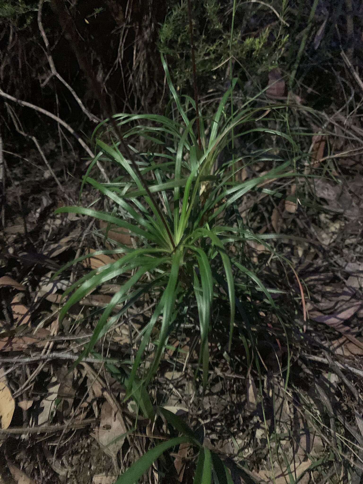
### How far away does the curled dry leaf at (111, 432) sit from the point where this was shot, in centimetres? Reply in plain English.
The distance from the camera to the curled dry leaf at (111, 432) is 52.6 centimetres.

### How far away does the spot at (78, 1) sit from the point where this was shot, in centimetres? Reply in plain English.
The distance from the camera to the spot at (78, 1) is 67.7 centimetres.

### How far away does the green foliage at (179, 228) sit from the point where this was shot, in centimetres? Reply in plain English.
The distance from the camera to the green foliage at (179, 228) is 49.1 centimetres.

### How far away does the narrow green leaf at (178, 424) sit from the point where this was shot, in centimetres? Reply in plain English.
The distance from the camera to the narrow green leaf at (178, 424) is 48.7 centimetres.

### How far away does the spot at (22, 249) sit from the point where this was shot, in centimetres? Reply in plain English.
The distance from the camera to the spot at (22, 249) is 71.2 centimetres.

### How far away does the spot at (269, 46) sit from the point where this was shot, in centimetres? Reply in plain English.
The distance from the camera to the spot at (269, 46) is 73.5 centimetres.

